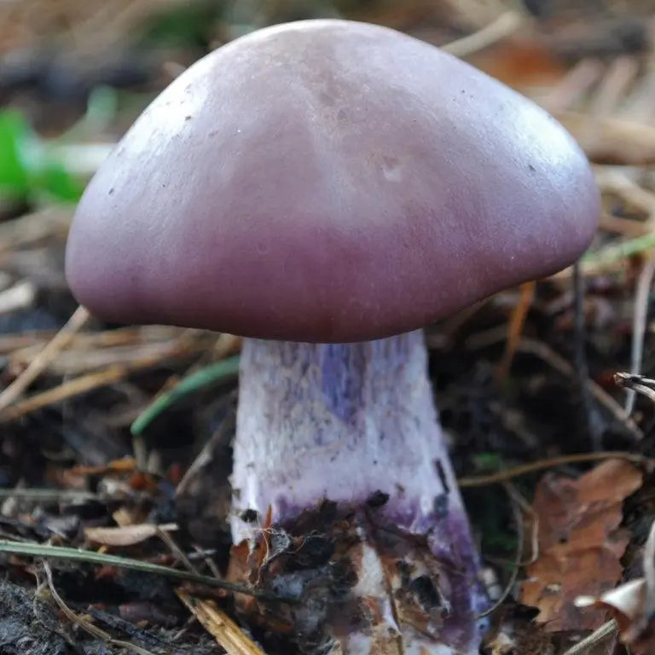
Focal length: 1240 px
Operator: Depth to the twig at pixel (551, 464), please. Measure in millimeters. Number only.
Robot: 180
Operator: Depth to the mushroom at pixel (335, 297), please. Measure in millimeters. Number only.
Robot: 138
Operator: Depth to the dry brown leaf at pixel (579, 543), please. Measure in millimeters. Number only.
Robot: 162
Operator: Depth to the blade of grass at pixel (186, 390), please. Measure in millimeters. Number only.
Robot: 196
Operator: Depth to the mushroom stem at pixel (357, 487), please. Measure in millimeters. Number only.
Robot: 164
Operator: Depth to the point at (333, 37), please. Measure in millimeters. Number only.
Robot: 156
